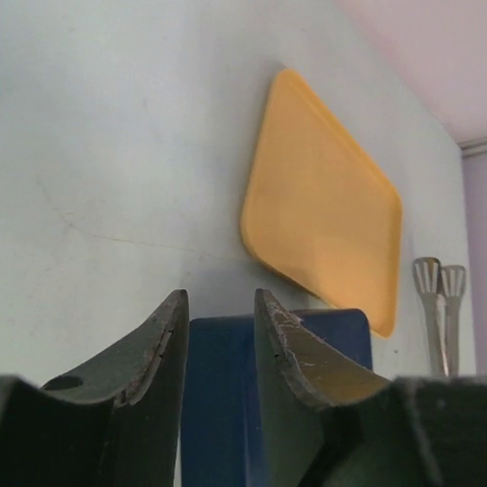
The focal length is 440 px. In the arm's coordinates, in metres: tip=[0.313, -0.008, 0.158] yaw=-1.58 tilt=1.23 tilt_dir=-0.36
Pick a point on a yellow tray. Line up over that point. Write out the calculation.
Yellow tray: at (322, 205)
Where the gripper would land: (39, 312)
Offset right in the image: about 0.309 m
Offset up in the image: about 0.131 m
Image right, in the arm's axes = (cos(yaw), sin(yaw)) = (cos(-1.58), sin(-1.58)) = (-0.009, -1.000)
Image up, in the arm's axes = (-sin(yaw), cos(yaw)) = (1.000, -0.009)
Move = offset right * image right + offset up * image up = 0.309 * (-0.009, -1.000) + 0.131 * (1.000, -0.009) = (0.128, -0.310) m
New position = tip + move = (0.313, -0.008) + (0.128, -0.310) = (0.441, -0.318) m
Length of the move = sqrt(0.128^2 + (-0.310)^2) = 0.335 m
Lined up before the move (within 0.02 m)? 0.335 >= 0.02, so no
